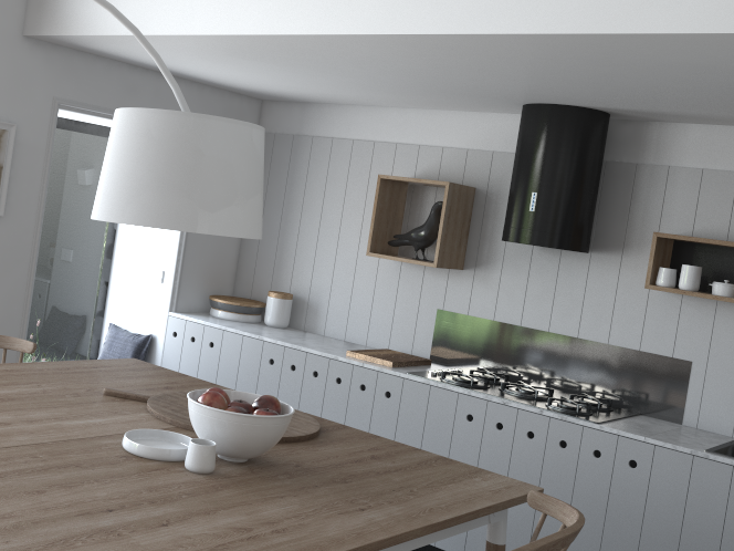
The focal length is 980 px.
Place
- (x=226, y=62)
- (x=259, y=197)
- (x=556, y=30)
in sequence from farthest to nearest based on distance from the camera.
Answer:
1. (x=226, y=62)
2. (x=556, y=30)
3. (x=259, y=197)

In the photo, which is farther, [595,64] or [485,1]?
[595,64]

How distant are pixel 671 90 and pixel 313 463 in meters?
2.11

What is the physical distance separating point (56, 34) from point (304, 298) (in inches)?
89.4

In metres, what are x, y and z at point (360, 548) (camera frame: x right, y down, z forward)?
(-0.02, 0.62, 2.28)

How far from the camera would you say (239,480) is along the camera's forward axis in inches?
103

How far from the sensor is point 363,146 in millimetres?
5825

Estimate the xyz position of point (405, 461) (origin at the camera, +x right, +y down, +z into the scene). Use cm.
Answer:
(12, 58, 315)

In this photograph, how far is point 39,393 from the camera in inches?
126

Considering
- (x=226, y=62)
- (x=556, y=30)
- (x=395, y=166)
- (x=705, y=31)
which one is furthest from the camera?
(x=395, y=166)

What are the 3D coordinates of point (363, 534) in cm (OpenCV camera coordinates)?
(-1, 61, 236)

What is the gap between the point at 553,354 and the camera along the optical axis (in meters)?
5.15

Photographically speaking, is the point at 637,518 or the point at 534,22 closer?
the point at 534,22

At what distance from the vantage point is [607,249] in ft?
16.5

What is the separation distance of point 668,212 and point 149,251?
3000 millimetres

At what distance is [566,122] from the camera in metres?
4.73

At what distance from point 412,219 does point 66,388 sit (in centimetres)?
273

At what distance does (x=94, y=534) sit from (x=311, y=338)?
3724mm

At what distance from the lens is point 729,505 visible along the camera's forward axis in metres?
4.13

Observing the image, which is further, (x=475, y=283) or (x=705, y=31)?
(x=475, y=283)

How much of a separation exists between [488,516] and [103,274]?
383 centimetres

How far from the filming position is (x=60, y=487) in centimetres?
229

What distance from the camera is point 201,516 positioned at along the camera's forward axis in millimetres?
2278
